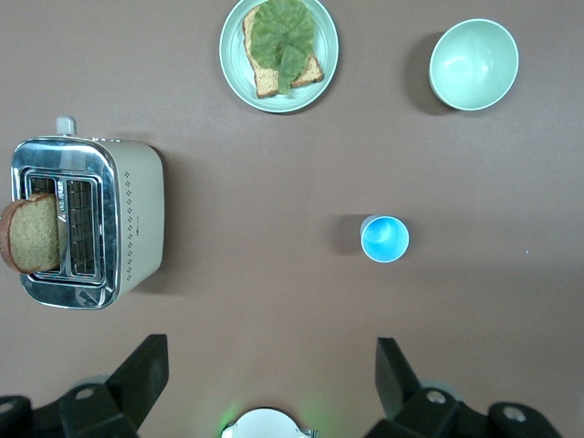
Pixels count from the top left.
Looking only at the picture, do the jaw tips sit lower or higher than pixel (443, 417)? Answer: Higher.
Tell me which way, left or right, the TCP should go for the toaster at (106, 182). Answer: Left.
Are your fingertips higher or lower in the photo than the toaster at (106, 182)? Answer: Lower.
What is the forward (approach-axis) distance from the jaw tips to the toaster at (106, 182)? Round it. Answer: 33 cm.
